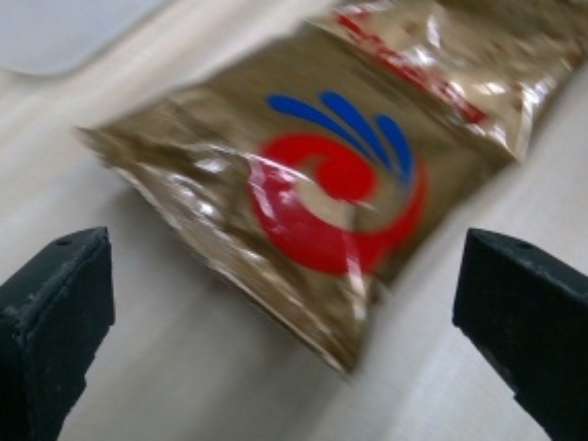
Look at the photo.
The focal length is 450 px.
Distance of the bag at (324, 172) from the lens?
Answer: It's about 132 millimetres away.
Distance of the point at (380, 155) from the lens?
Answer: It's about 142 millimetres away.
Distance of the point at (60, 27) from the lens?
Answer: It's about 162 millimetres away.
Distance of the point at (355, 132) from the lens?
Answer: It's about 142 millimetres away.
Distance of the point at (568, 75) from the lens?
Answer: It's about 187 millimetres away.
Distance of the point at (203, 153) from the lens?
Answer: It's about 126 millimetres away.
